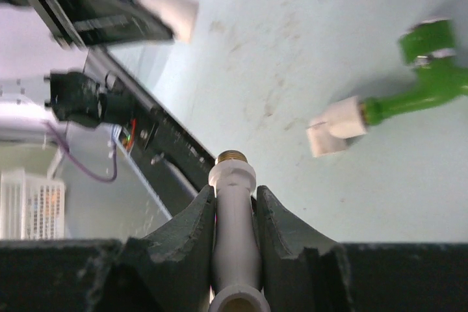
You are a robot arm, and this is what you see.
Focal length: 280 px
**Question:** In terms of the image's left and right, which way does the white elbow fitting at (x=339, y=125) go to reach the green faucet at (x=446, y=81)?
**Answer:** right

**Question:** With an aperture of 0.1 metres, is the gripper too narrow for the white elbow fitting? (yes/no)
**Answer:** no

